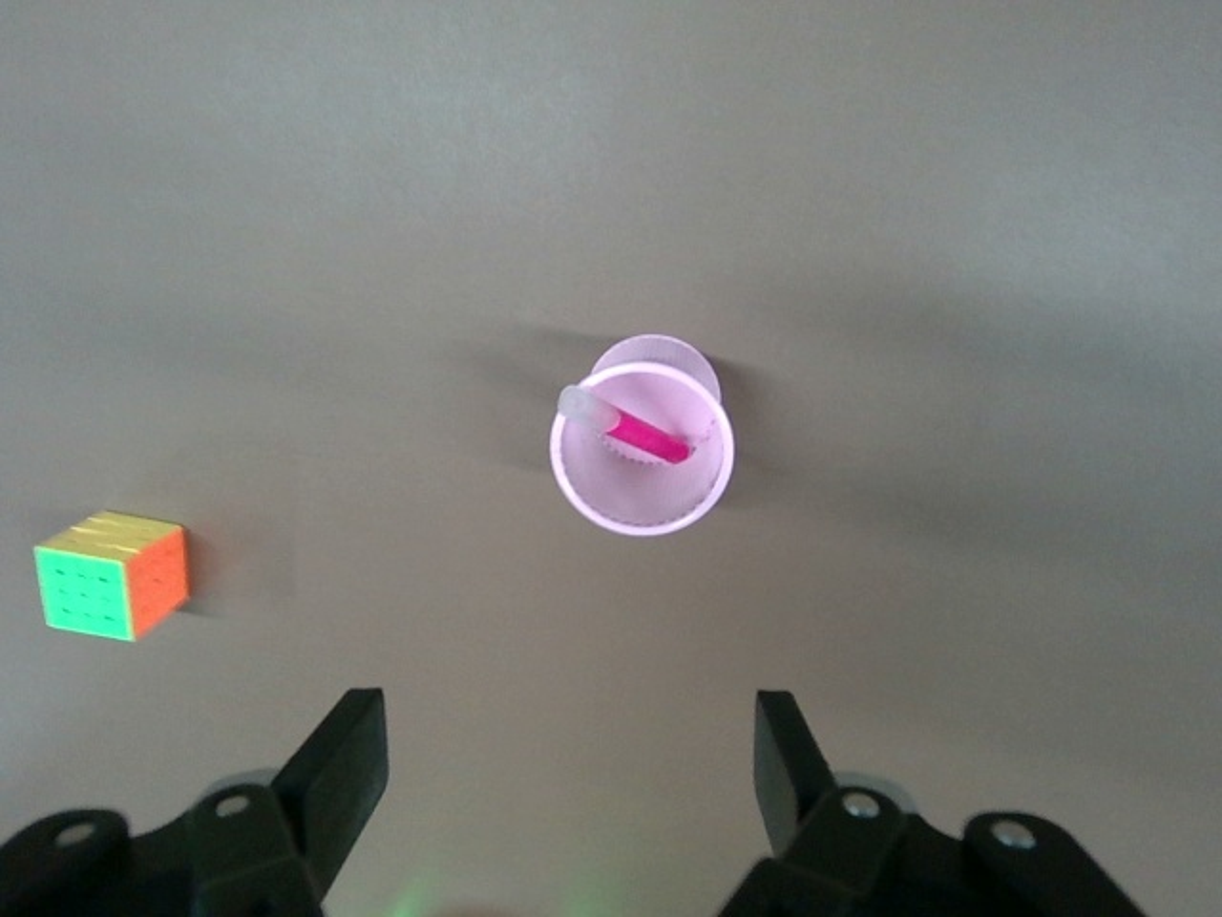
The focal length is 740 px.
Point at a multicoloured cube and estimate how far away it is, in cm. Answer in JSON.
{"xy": [111, 574], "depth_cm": 46.5}
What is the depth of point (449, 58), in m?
0.399
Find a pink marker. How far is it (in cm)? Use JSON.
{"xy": [583, 405], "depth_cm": 34.6}
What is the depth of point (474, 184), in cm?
42.0
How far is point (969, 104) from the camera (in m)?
0.381
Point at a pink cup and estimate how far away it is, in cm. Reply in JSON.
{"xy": [592, 482], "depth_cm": 40.3}
